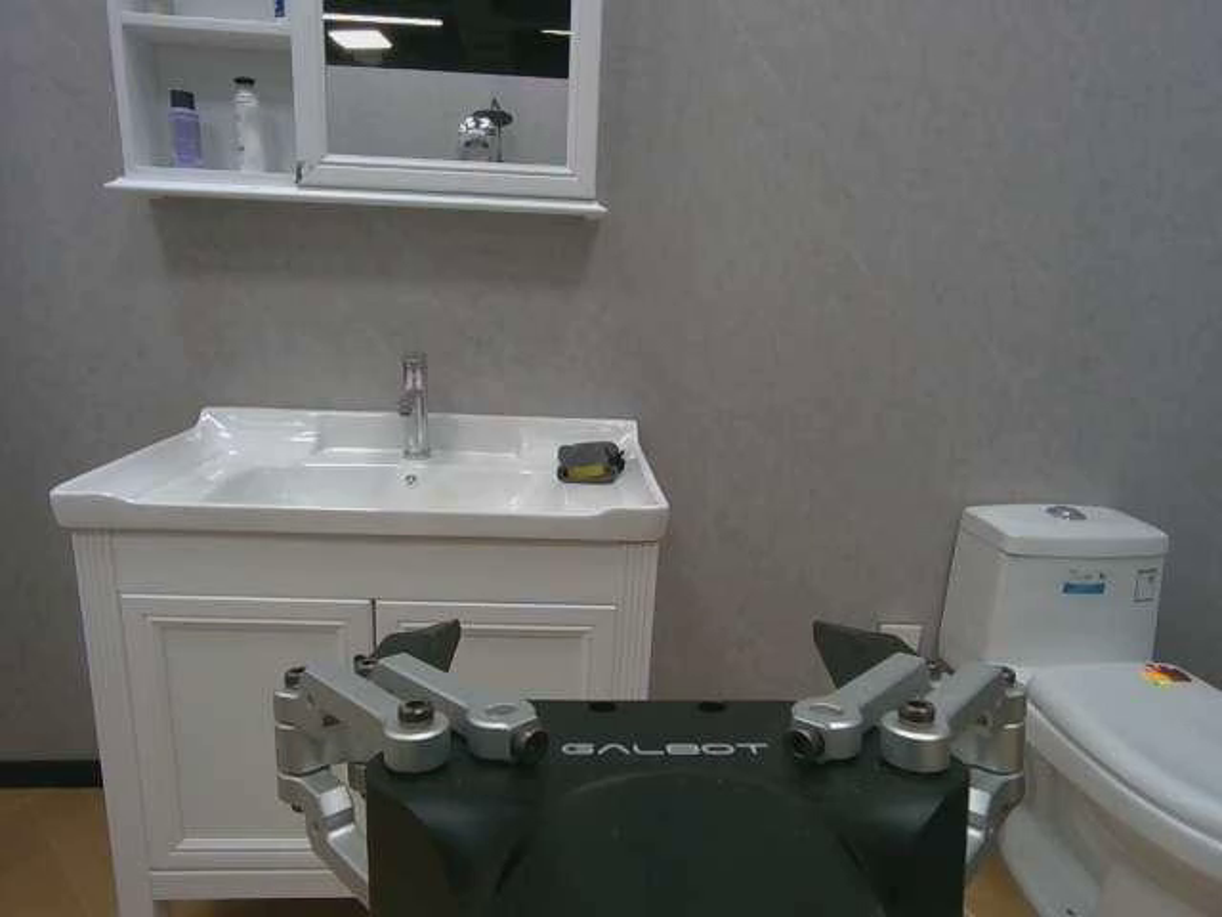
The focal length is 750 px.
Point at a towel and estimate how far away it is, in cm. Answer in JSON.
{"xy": [589, 463], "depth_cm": 125.0}
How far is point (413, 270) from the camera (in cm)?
134.8
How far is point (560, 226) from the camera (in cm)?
134.6
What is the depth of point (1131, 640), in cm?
137.7
